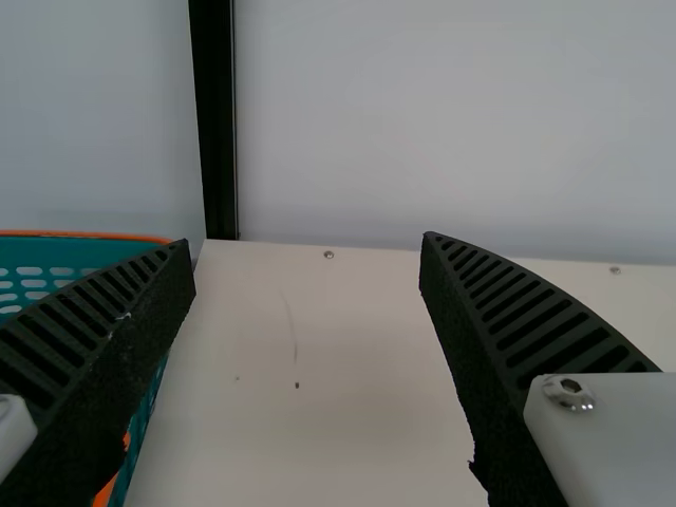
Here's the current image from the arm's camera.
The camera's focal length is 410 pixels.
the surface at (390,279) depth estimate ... 53 centimetres
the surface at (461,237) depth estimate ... 63 centimetres
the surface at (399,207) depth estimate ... 59 centimetres
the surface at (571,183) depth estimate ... 58 centimetres
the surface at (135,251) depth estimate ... 47 centimetres
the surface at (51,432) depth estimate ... 7 centimetres
